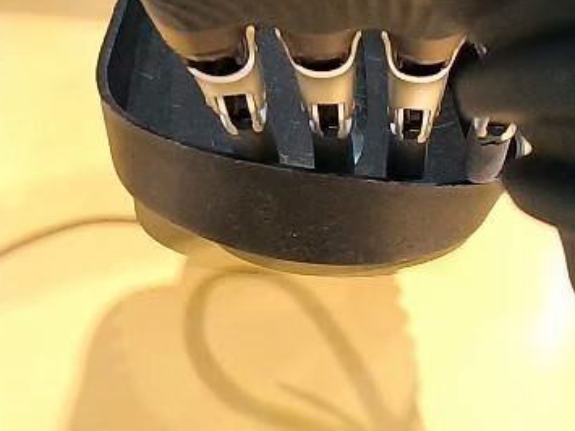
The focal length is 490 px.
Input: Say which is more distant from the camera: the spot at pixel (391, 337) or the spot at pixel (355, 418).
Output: I'd go with the spot at pixel (391, 337).
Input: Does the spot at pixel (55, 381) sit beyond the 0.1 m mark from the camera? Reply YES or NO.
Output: YES
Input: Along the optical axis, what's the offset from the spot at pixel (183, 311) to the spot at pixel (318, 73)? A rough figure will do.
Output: Estimated -0.05 m.
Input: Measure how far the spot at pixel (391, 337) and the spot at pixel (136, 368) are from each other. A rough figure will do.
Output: They're about 0.08 m apart.
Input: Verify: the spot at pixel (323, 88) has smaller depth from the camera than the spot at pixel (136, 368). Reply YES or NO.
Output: YES
